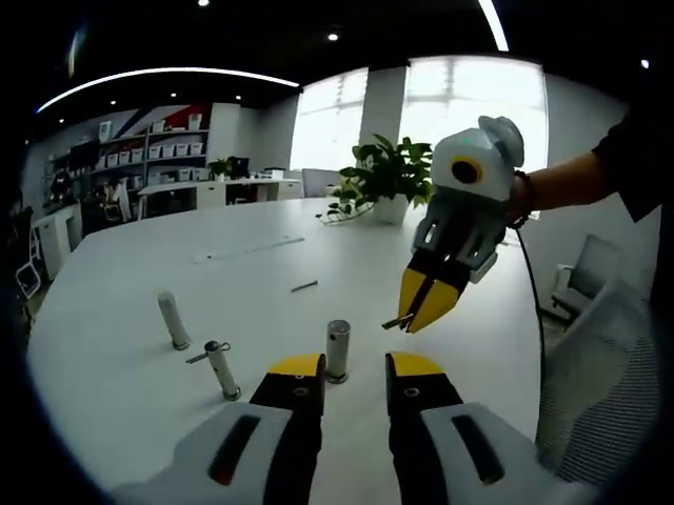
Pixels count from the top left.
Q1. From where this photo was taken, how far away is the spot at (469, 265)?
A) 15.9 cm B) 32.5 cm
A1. A

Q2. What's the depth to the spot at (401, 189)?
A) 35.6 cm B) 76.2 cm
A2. B

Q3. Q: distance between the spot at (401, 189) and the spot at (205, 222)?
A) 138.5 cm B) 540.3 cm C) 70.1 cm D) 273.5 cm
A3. C

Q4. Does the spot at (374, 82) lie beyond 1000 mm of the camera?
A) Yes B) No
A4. A

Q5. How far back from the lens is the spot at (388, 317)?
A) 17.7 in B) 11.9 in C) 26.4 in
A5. B

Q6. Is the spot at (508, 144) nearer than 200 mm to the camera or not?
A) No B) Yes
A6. B

